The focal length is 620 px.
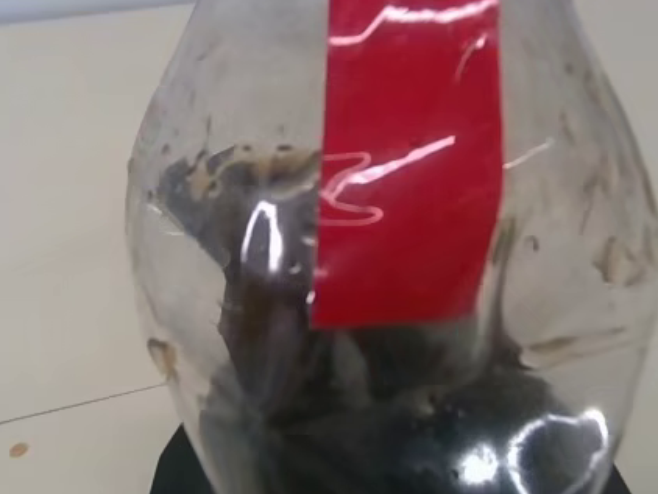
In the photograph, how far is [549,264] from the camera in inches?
5.49

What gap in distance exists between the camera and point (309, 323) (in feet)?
0.333

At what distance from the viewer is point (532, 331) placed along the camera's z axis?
0.128 m

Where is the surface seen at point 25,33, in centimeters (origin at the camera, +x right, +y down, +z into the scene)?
(-21.7, -15.3, 43.0)

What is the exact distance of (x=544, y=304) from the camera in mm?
133

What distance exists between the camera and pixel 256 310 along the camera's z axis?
0.352 feet

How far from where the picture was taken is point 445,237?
110 millimetres

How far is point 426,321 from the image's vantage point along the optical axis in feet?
0.351

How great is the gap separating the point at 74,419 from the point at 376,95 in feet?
0.511

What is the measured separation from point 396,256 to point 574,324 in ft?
0.171

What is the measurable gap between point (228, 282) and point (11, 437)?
0.423 ft

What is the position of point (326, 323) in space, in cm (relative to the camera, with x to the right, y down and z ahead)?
(-0.1, 1.3, 10.7)

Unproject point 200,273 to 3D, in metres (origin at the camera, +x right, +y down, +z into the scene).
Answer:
(-0.027, 0.006, 0.128)

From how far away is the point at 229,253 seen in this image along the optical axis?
124 mm

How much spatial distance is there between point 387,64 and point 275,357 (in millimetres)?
54

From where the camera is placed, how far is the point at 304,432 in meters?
0.081
